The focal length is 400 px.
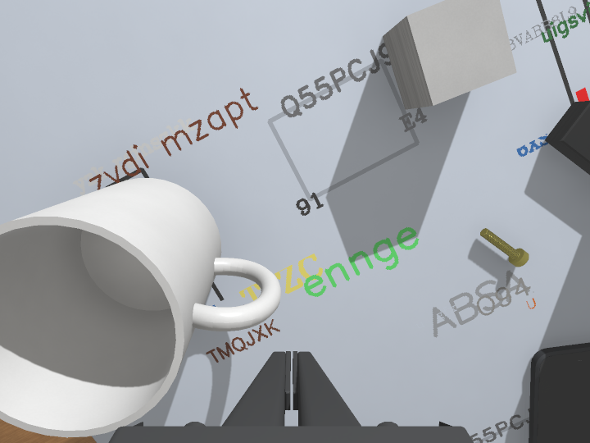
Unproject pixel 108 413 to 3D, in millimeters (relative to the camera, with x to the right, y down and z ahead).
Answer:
(-75, 77, 162)

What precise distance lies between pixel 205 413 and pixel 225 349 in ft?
0.166

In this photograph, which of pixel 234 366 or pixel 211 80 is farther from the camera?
pixel 234 366

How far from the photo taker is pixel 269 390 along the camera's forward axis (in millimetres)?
97

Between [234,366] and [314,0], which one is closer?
[314,0]

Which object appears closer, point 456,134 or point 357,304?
point 456,134

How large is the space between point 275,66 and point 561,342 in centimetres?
26.7

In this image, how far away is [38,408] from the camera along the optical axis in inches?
6.30

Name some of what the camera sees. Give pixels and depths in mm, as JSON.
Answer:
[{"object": "phone", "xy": [560, 395], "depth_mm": 280}, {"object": "cube", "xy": [449, 51], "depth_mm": 191}, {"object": "mug", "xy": [109, 305], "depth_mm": 244}, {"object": "bolt", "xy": [506, 248], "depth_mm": 253}]

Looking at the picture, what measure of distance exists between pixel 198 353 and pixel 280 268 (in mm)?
81

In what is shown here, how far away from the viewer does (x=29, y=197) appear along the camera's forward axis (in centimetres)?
23.9

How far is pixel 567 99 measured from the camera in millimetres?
242

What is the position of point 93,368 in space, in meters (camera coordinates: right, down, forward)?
(-0.096, 0.070, 0.191)

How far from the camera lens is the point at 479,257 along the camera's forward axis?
0.861 feet

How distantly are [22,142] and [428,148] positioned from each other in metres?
0.239

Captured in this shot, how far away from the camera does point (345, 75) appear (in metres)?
0.233

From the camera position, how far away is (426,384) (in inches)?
11.11

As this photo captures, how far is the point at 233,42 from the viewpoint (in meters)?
0.226
